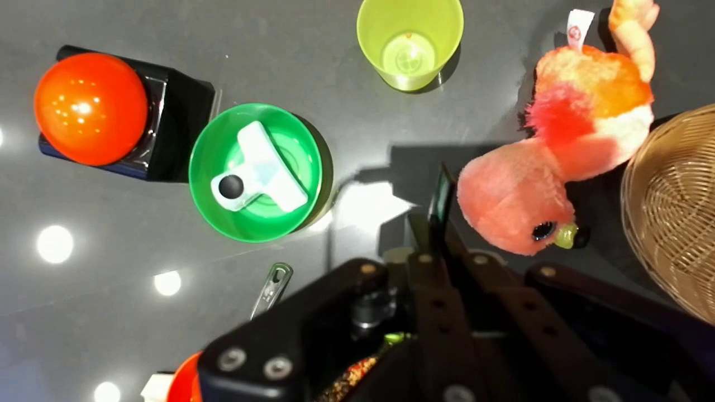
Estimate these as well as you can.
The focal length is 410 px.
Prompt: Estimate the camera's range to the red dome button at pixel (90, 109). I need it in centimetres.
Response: 30.1

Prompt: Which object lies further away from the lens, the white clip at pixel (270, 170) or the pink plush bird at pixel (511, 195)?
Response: white clip

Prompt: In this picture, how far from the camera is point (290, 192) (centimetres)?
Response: 37.7

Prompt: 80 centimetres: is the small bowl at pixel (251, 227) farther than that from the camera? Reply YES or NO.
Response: NO.

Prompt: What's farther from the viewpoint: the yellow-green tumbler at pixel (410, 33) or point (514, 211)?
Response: yellow-green tumbler at pixel (410, 33)

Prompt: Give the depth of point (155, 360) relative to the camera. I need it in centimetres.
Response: 42.5

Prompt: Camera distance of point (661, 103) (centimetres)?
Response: 35.4

